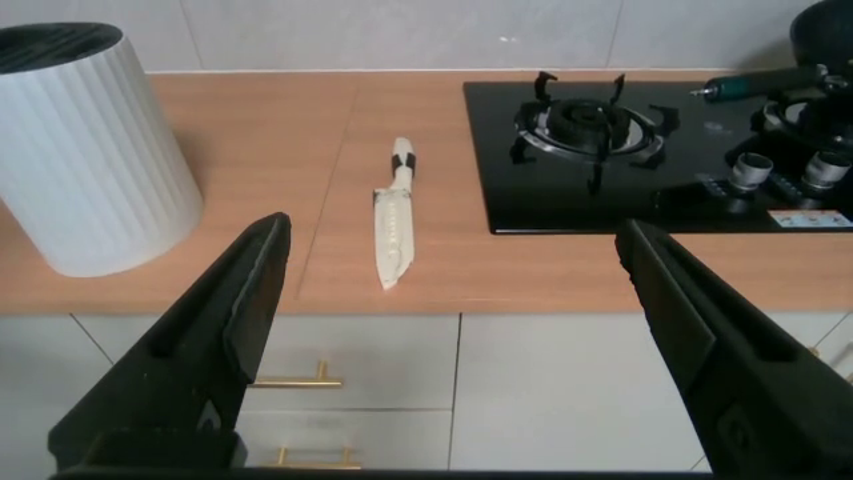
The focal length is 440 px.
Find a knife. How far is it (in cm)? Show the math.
Pixel: (396, 231)
Opposite edges: (373, 213), (412, 214)
Size in pixels = sqrt((412 - 373)^2 + (214 - 213)^2) = 39 px
True size: about 4.2 cm
Distance = focal length * true size / size in pixels = 440 * 4.2 / 39 = 47.4 cm
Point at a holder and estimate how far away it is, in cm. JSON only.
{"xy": [87, 154], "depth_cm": 35.2}
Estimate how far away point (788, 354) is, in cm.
7.7
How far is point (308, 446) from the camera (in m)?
0.646
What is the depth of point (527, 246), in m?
0.449
